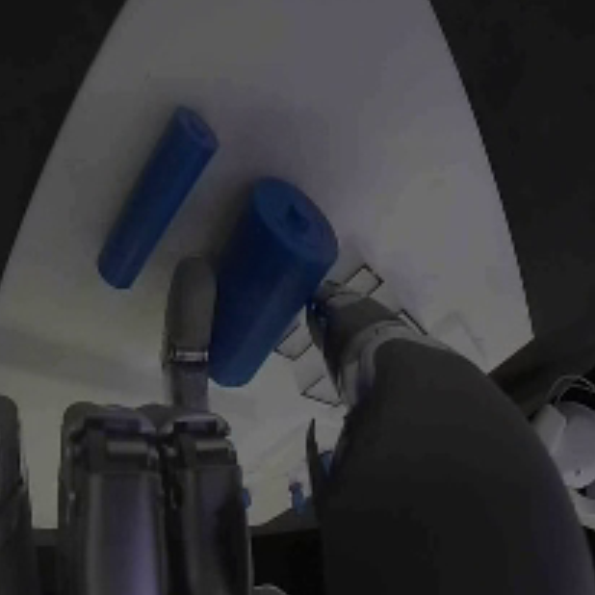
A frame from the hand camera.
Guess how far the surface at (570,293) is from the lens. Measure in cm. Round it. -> 32 cm
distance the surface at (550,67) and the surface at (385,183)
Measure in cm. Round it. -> 9 cm
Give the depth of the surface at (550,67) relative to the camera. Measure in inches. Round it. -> 6 in
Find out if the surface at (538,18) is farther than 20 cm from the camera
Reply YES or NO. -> NO
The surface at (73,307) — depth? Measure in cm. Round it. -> 13 cm
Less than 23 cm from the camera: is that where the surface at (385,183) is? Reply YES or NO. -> YES
